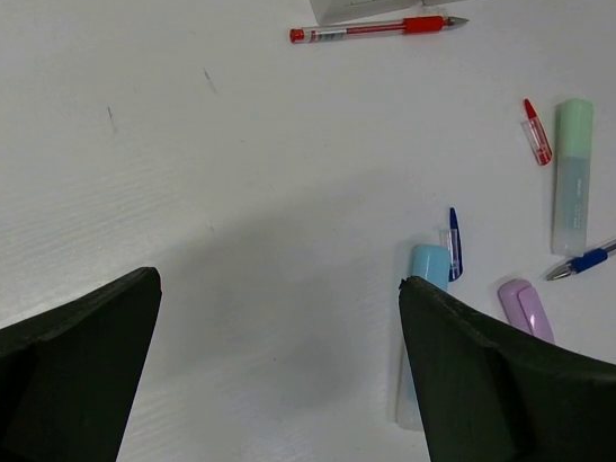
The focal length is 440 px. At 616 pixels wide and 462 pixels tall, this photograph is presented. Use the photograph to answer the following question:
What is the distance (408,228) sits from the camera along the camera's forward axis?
0.30m

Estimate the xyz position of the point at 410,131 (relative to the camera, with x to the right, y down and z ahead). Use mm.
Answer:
(72, -70, 312)

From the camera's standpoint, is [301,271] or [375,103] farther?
[375,103]

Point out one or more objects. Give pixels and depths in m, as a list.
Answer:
- blue stick (427, 266): 0.287 m

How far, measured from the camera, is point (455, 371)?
9.8cm

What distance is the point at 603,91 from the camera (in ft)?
1.19

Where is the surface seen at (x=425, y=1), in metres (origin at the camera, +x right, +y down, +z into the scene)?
(0.084, -0.165, 0.320)

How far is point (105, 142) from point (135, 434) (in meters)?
0.17

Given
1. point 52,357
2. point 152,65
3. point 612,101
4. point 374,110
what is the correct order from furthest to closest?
point 612,101 → point 374,110 → point 152,65 → point 52,357

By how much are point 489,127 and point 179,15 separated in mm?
230

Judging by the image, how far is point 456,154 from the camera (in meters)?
0.32

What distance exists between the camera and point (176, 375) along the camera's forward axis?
0.26 m

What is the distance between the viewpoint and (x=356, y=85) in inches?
12.01

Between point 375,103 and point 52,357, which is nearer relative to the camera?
point 52,357

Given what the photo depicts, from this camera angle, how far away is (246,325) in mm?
268

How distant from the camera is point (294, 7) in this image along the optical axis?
30.0cm

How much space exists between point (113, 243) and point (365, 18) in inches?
8.97

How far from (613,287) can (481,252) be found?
4.65 inches
